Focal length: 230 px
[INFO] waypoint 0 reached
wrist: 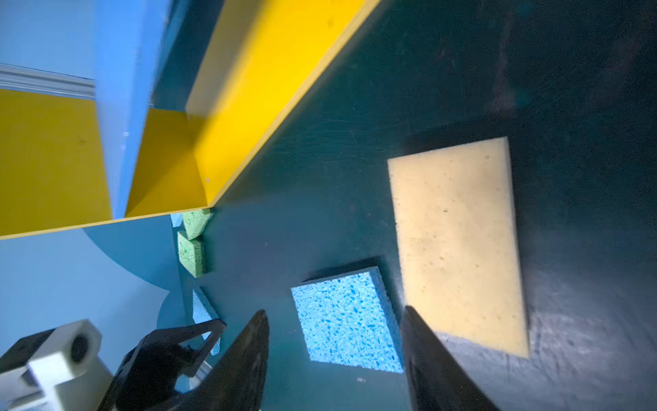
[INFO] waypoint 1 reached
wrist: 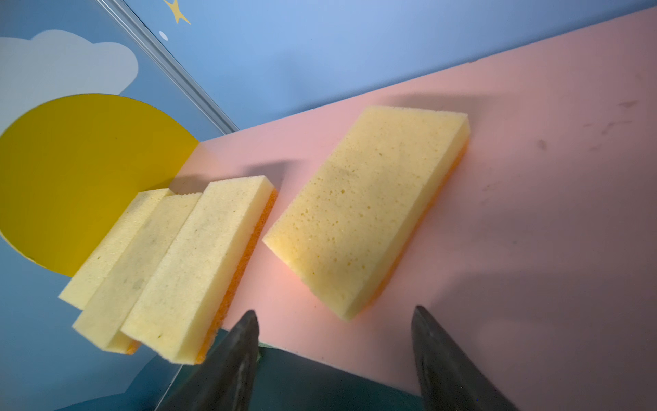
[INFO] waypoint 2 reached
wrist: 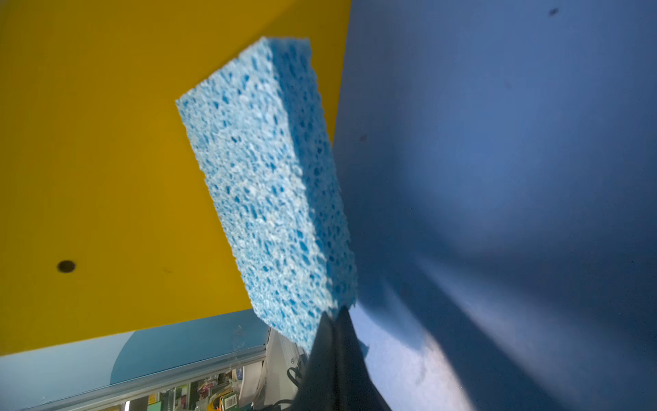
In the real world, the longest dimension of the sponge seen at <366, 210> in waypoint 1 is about 12 cm.
